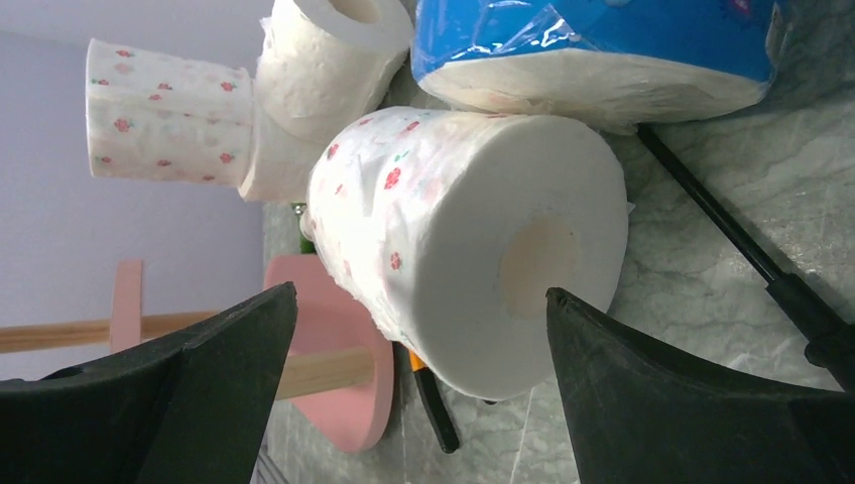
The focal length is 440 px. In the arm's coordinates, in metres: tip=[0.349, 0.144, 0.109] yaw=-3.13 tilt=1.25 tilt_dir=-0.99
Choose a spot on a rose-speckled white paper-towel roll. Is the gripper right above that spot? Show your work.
Rose-speckled white paper-towel roll: at (167, 101)
Where the gripper would land: (418, 294)
Offset right in the picture ≈ -0.262 m
Offset up in the picture ≈ 0.138 m
Picture right, in the arm's axes = (cos(yaw), sin(yaw)) = (cos(-3.13), sin(-3.13)) = (-1.000, -0.012)
Picture up, in the arm's axes = (-sin(yaw), cos(yaw)) = (0.012, -1.000)
Move = offset right · picture right + offset up · picture up = -0.262 · (-1.000, -0.012) + 0.138 · (0.012, -1.000) = (0.264, -0.135) m
Goal = tip + move = (0.349, 0.144) + (0.264, -0.135) = (0.613, 0.009) m
Distance to move = √(0.264² + (-0.135)²) = 0.297 m
Lined up (within 0.02 m)? 0.297 ≥ 0.02, so no
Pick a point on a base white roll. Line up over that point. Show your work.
Base white roll: at (337, 42)
Where the gripper would land: (418, 294)
Offset right in the picture ≈ -0.153 m
Offset up in the picture ≈ 0.163 m
Picture right, in the arm's axes = (cos(yaw), sin(yaw)) = (cos(-3.13), sin(-3.13)) = (-1.000, -0.012)
Picture up, in the arm's axes = (-sin(yaw), cos(yaw)) = (0.012, -1.000)
Move = offset right · picture right + offset up · picture up = -0.153 · (-1.000, -0.012) + 0.163 · (0.012, -1.000) = (0.155, -0.161) m
Goal = tip + move = (0.349, 0.144) + (0.155, -0.161) = (0.504, -0.017) m
Distance to move = √(0.155² + (-0.161)²) = 0.223 m
Already lined up (within 0.02 m)? 0.223 ≥ 0.02, so no
